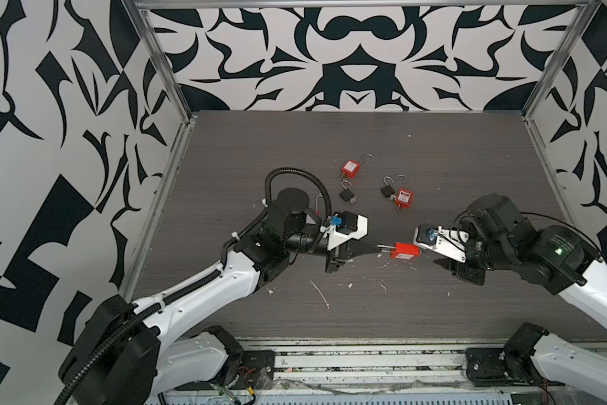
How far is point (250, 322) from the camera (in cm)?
82.3
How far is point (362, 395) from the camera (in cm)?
72.8
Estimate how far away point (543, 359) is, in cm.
61.9
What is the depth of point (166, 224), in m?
1.016
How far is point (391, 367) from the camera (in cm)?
77.0
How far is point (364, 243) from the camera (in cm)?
67.7
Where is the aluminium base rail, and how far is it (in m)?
(355, 363), 0.776 m
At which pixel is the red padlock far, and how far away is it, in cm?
(350, 167), 108.1 cm
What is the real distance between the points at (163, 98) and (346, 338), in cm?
90.9
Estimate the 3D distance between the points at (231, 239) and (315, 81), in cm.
68.9
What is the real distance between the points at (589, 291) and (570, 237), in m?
0.072
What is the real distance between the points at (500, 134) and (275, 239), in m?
0.888
